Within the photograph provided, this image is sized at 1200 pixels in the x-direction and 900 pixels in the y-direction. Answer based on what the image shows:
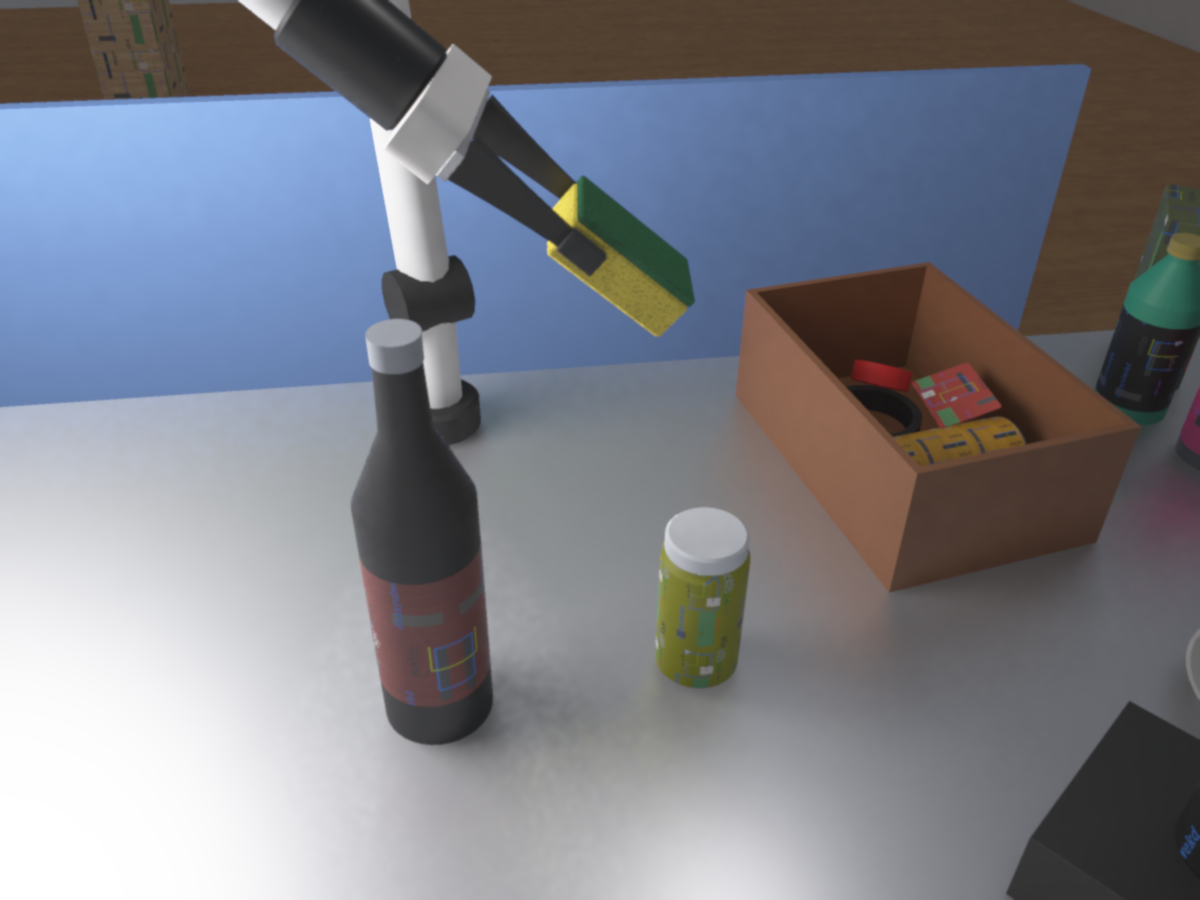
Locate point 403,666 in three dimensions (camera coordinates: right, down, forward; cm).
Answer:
(-12.6, 13.9, 67.0)

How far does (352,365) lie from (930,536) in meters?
0.89

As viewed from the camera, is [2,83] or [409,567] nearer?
[409,567]

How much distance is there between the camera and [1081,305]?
8.279 feet

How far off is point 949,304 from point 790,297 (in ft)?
0.51

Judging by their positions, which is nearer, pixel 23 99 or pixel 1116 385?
pixel 1116 385

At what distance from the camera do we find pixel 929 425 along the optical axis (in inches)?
40.15

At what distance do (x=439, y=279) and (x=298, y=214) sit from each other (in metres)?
0.49

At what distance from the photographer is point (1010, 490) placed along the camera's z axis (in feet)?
2.66

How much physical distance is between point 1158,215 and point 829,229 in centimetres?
44.6

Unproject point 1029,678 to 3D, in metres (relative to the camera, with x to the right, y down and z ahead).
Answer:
(0.314, 0.167, 0.766)

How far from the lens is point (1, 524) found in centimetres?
89.5

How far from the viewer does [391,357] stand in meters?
0.56

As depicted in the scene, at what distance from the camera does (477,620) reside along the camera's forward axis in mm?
673

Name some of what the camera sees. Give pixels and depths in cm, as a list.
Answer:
- jar [701, 597]: 69.5 cm
- sponge [630, 260]: 61.6 cm

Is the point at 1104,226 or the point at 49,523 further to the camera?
the point at 1104,226

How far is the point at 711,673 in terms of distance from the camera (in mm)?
740

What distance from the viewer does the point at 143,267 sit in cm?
132.2
